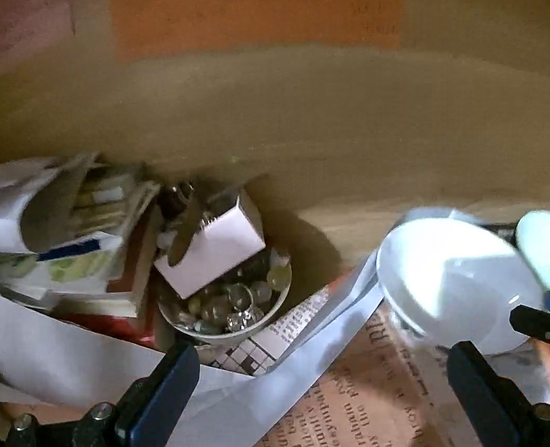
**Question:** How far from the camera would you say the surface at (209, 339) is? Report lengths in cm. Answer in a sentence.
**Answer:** The distance from the camera to the surface at (209, 339) is 20.8 cm.

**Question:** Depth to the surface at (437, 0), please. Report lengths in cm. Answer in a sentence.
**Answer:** The surface at (437, 0) sits 17.5 cm from the camera.

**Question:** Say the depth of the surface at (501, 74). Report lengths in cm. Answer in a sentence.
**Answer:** In camera coordinates, the surface at (501, 74) has a depth of 21.0 cm.

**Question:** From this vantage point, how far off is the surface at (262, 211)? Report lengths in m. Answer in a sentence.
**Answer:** The surface at (262, 211) has a depth from the camera of 0.279 m.

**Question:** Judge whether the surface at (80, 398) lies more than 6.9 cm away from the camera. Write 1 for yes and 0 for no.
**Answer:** 1

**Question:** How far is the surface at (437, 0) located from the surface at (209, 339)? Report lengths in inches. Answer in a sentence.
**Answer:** The distance separating the surface at (437, 0) and the surface at (209, 339) is roughly 11.8 in.

